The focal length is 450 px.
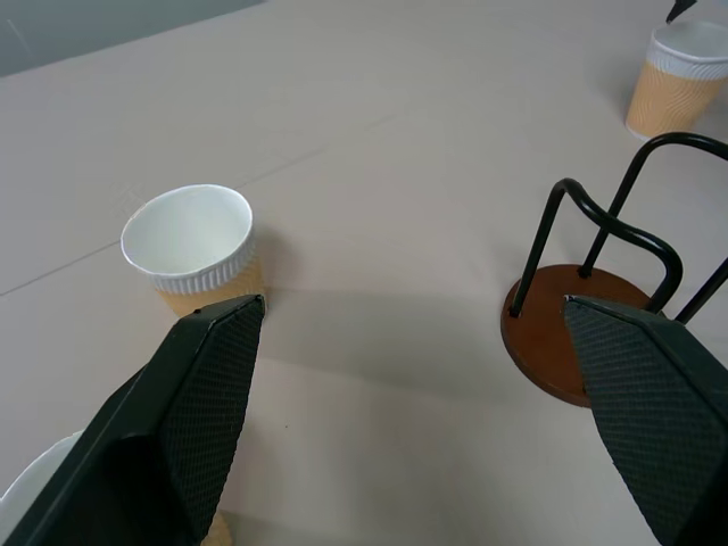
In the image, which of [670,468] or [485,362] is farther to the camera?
[485,362]

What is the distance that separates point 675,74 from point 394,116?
0.251 m

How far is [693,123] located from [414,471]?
0.407 meters

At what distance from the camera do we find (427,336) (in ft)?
0.968

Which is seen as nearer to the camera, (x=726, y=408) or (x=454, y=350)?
(x=726, y=408)

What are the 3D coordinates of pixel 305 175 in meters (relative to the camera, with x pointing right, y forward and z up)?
(-0.054, 0.411, 0.091)

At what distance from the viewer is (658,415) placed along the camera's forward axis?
0.071 metres

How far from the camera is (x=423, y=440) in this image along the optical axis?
250 millimetres

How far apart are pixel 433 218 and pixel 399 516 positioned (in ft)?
0.727

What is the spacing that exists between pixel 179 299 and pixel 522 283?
0.201 metres

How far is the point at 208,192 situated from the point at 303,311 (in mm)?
101

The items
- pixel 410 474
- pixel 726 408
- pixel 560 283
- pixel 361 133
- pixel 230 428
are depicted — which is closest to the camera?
pixel 726 408

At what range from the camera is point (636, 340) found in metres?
0.078

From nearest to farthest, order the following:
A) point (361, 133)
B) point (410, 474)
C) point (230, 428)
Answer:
1. point (230, 428)
2. point (410, 474)
3. point (361, 133)

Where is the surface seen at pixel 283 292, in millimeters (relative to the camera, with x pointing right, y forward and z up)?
(-58, 326, -13)

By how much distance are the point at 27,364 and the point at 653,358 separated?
1.166 ft

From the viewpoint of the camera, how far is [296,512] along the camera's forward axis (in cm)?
23.1

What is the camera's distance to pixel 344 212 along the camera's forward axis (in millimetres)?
376

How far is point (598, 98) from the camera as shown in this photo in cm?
47.6

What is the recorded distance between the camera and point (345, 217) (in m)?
0.372

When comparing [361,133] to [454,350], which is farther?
[361,133]

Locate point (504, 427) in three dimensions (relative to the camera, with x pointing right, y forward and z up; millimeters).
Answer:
(79, 253, -87)

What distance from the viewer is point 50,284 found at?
0.341 meters
